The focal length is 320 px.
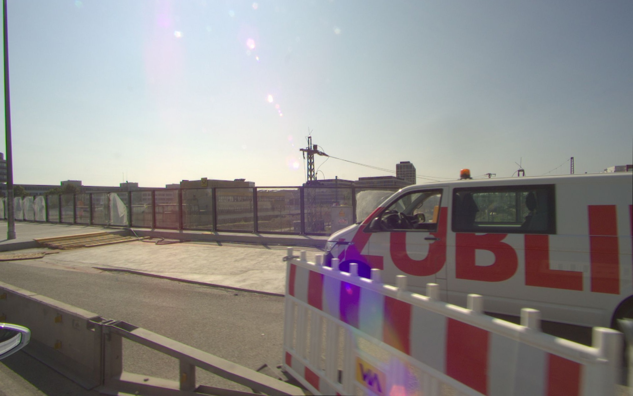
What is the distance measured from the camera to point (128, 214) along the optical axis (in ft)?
55.5

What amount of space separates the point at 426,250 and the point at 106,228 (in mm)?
16506

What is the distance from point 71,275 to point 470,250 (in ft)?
26.0

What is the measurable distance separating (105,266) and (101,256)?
64.6 inches

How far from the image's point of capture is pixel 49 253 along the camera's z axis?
415 inches

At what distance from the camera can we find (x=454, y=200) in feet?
14.3

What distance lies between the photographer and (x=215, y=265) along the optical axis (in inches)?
338

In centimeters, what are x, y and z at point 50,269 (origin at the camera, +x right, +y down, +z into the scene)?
(-629, 149, 763)

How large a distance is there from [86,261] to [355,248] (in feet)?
27.7

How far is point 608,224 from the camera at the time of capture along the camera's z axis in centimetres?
349

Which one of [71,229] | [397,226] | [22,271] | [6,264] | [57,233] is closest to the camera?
[397,226]

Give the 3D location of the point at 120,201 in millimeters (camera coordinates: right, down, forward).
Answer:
(-10430, -114, 17177)

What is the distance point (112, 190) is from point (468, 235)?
18.8m

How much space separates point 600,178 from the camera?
3591 mm

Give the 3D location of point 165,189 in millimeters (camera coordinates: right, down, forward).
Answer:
(-7095, -648, 15203)

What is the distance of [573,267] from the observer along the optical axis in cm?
357

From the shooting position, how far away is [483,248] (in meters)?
4.07

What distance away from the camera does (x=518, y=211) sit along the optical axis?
3.97 m

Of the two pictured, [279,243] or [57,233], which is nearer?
[279,243]

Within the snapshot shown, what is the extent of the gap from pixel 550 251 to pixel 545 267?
0.18 metres

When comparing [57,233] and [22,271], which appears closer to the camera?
[22,271]

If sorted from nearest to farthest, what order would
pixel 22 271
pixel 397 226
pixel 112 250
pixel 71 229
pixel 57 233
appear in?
pixel 397 226 < pixel 22 271 < pixel 112 250 < pixel 57 233 < pixel 71 229

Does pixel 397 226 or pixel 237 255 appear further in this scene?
pixel 237 255
